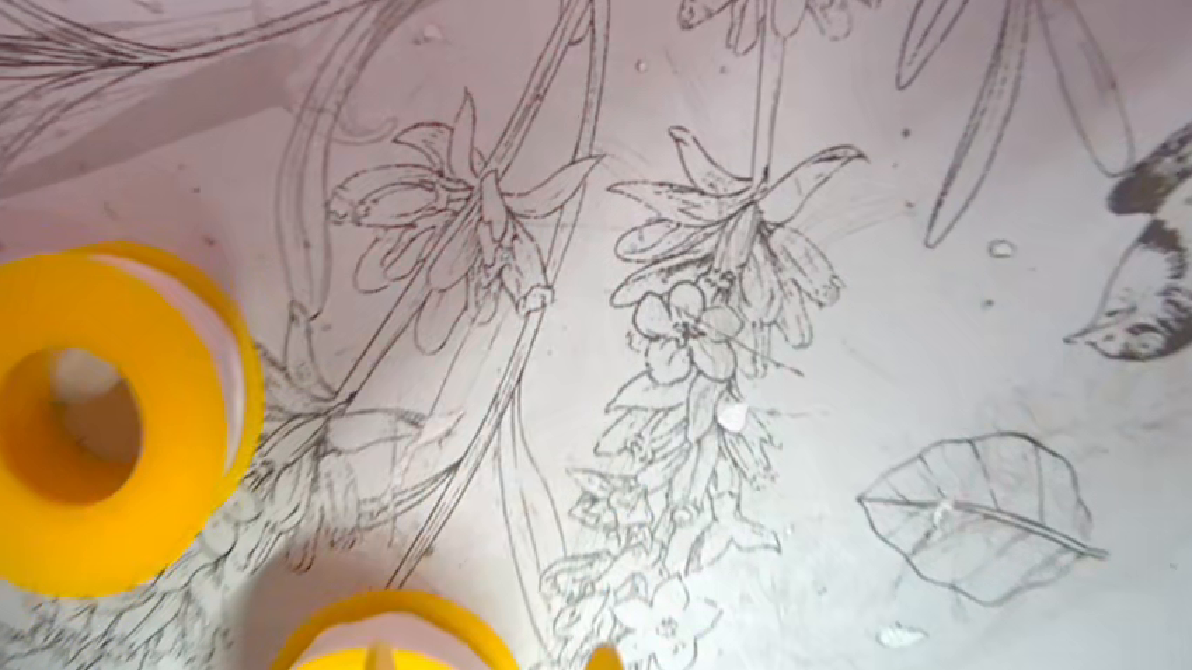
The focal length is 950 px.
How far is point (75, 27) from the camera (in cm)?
18.2
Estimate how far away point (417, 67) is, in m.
0.18
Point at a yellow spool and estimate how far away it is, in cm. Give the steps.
Location: (73, 524)
Edge pixels: (53, 254), (119, 590)
Apparent size = √((119 - 53)² + (590 - 254)²) = 342 px
Actual size ≈ 5.7 cm
Depth = focal length × actual size / apparent size = 950 × 5.7 / 342 = 15.8 cm
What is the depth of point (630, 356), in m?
0.19
